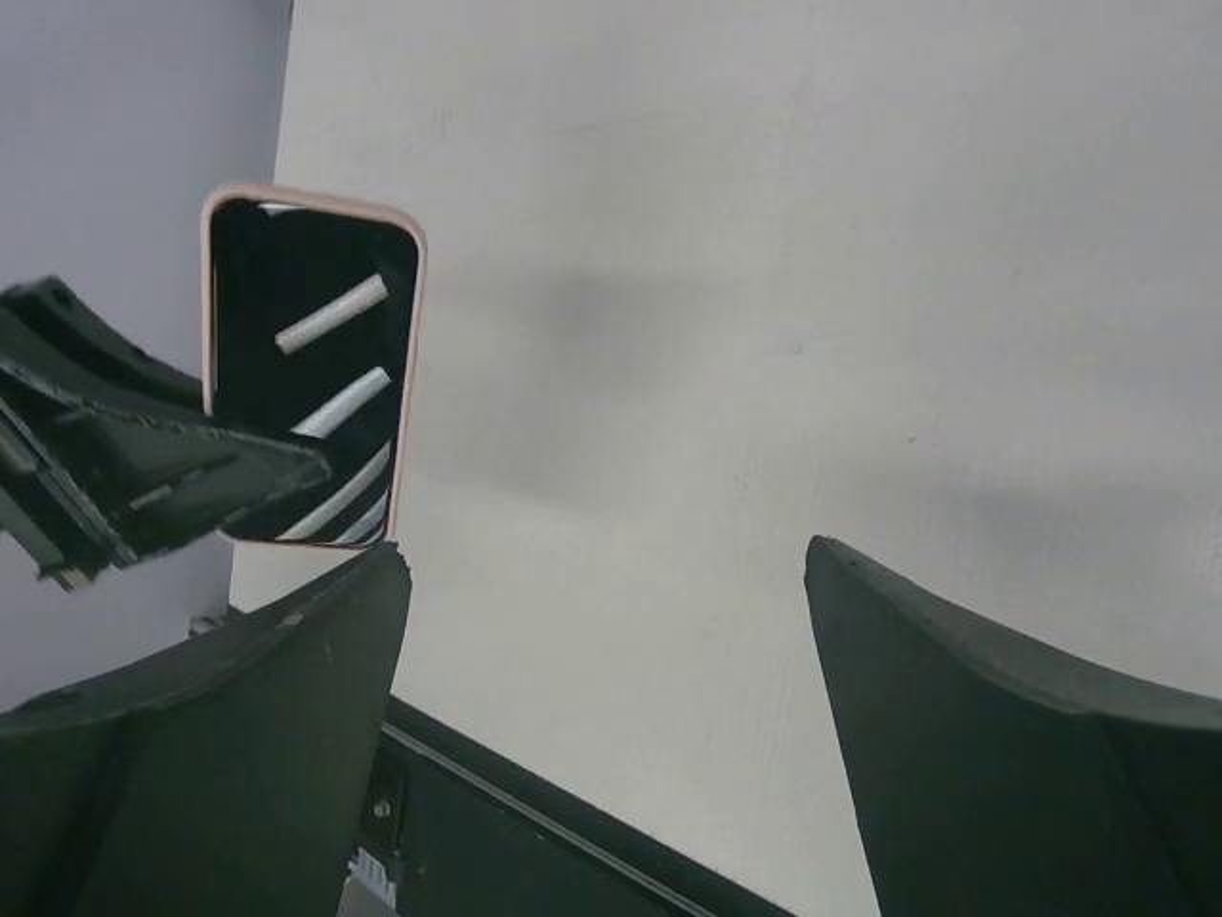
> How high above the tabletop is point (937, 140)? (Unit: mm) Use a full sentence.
Measured up from the tabletop, point (937, 140) is at 0 mm.
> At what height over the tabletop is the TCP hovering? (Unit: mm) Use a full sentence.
To bring its tips level with the tabletop, the hand must descend 263 mm.
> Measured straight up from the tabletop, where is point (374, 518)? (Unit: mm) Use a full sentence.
Measured up from the tabletop, point (374, 518) is at 190 mm.
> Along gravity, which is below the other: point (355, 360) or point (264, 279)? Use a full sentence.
The one that's lower is point (355, 360).
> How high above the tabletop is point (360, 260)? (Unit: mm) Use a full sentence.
Measured up from the tabletop, point (360, 260) is at 230 mm.
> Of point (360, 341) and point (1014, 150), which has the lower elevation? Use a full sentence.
Of point (360, 341) and point (1014, 150), point (1014, 150) is lower.
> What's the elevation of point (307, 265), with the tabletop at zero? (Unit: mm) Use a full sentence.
Measured up from the tabletop, point (307, 265) is at 243 mm.
